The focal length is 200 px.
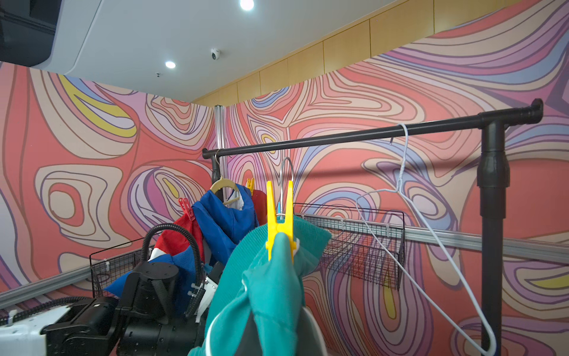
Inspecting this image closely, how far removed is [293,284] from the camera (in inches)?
3.36

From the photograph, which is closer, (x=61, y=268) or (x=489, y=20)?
(x=489, y=20)

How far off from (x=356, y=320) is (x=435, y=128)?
35.6cm

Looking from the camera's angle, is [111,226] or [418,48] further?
[111,226]

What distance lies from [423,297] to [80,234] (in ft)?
3.435

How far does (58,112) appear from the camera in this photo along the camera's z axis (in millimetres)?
576

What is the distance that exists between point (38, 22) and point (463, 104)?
12.395 feet

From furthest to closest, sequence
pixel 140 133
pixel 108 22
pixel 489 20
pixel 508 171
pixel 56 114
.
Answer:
pixel 108 22 → pixel 140 133 → pixel 56 114 → pixel 489 20 → pixel 508 171

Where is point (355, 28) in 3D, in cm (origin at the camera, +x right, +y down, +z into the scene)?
(79.0, -137.0, 195.6)

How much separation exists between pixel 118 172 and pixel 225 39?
75.28 inches

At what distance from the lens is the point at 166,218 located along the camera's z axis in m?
0.825

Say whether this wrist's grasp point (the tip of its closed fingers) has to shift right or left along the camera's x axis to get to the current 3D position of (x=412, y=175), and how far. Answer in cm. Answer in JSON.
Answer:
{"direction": "right", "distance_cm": 39.3}

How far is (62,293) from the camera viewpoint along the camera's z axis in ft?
1.905

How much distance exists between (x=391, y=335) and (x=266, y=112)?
34.53 inches

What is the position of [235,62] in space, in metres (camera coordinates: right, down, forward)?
(-0.487, -1.322, 2.451)

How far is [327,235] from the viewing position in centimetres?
16.8

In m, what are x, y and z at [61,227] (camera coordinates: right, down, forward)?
(-0.625, 0.136, 0.582)

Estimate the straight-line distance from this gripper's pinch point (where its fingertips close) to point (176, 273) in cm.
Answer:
29.8

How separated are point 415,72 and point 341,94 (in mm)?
209

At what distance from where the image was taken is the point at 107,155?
2.189 ft

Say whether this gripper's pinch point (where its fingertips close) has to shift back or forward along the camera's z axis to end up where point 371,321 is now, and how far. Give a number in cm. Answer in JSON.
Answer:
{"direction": "back", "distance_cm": 2.7}

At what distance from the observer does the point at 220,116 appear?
3.304 feet

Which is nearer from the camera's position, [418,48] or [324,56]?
[418,48]

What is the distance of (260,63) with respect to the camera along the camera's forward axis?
2.485 meters

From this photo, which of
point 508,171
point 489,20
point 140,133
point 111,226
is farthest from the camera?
point 140,133

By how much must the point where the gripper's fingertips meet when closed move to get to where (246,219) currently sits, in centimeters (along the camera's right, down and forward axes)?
(-7.5, 5.0, 42.2)

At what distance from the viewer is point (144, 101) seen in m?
0.756
